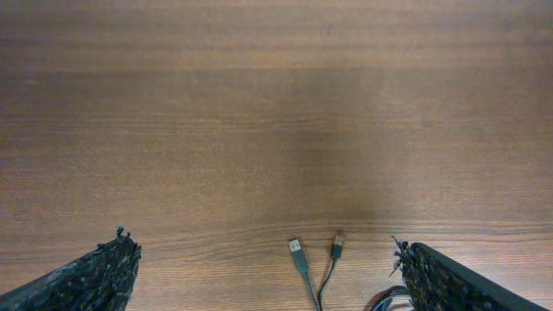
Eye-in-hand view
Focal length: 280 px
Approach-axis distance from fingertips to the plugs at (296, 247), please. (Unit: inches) 7.8
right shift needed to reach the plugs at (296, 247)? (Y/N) Y
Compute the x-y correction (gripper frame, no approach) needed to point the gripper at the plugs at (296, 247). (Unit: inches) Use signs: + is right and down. (1.0, 7.4)
